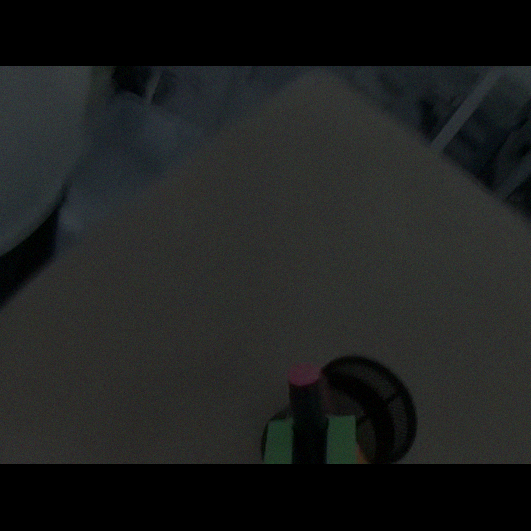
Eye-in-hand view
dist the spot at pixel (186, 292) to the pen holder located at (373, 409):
19.2 cm
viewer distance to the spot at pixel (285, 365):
43.8 cm
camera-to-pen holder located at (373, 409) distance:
36.0 cm
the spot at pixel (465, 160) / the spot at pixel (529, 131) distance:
43.9 cm
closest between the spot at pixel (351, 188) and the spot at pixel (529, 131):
The spot at pixel (351, 188)
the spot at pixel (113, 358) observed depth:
38.6 cm
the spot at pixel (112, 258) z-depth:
43.8 cm
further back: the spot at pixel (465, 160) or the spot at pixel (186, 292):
The spot at pixel (465, 160)
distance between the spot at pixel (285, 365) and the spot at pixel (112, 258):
18.1 cm
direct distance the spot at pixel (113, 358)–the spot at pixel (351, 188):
36.2 cm
